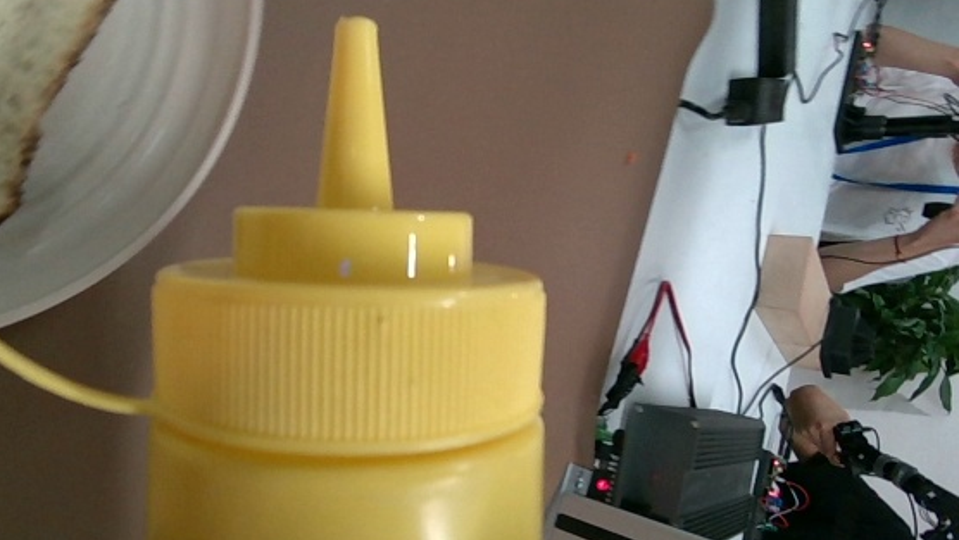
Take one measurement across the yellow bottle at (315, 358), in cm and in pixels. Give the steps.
Real size ~ 5.1 cm
Edge pixels: (156, 356), (540, 362)
Apparent size = sqrt((540 - 156)**2 + (362 - 356)**2) = 384 px
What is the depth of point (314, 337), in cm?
7.6
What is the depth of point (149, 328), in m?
0.216
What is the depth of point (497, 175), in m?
0.356
